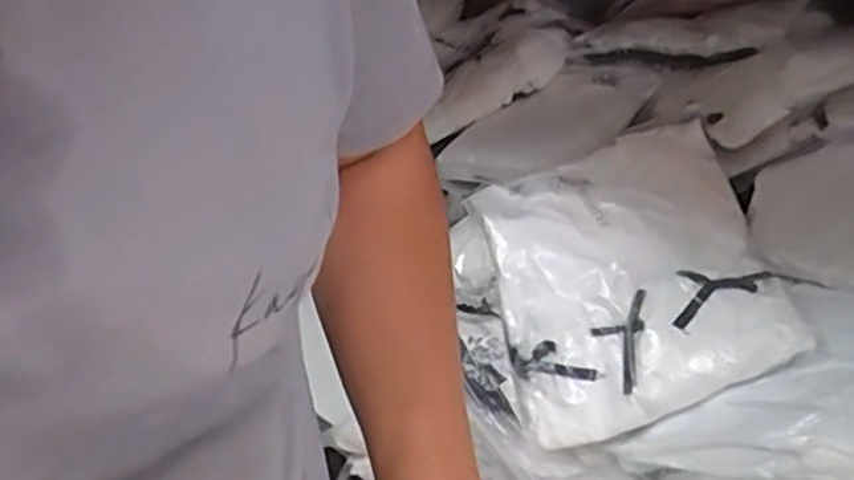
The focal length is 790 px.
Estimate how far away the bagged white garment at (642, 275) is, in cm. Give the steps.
Edges: (510, 402), (779, 281)
Actual size ≈ 25.2 cm
Size in the image = √((779 − 510)² + (402 − 281)²) = 295 px
Distance = focal length × actual size / size in the image = 790 × 25.2 / 295 = 67.5 cm
